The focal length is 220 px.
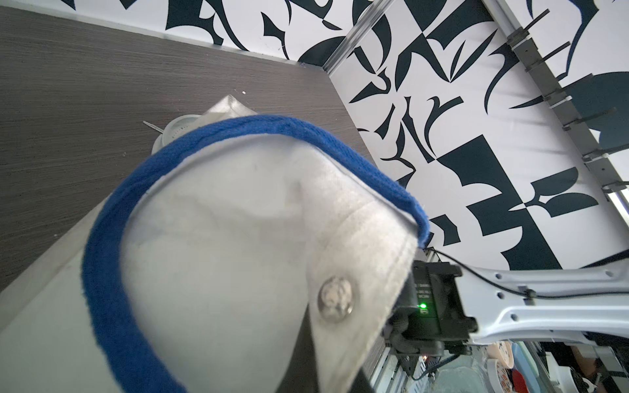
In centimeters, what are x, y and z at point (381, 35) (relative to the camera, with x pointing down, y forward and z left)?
(-46.4, 71.2, -19.7)

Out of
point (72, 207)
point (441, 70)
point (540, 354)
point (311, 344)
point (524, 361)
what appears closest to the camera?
point (311, 344)

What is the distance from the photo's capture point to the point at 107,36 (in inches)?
13.82

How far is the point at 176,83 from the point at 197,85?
35mm

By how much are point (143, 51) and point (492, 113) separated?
79.8 centimetres

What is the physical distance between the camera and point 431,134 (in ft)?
2.285

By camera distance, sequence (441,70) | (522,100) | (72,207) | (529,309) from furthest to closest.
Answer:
(441,70)
(522,100)
(72,207)
(529,309)

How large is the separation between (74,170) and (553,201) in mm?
938

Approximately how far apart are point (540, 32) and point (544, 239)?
0.479 m

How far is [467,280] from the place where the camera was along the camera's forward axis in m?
0.222

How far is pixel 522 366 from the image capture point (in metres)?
0.781

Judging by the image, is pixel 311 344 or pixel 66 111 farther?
pixel 66 111

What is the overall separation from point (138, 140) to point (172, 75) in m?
0.150

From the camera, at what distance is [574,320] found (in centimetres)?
19.7

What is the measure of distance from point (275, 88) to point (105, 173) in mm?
410

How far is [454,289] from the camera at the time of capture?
0.221 metres

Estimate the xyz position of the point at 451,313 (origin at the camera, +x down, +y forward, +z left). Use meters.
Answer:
(0.113, 0.211, -0.126)

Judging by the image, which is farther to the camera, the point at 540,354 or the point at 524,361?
the point at 540,354

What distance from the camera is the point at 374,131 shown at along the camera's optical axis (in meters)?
0.812

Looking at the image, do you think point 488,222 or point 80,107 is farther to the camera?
point 488,222

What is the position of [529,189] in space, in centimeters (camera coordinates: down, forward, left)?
(0.3, 58.3, -55.5)

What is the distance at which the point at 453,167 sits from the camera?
0.683m

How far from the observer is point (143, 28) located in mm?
407
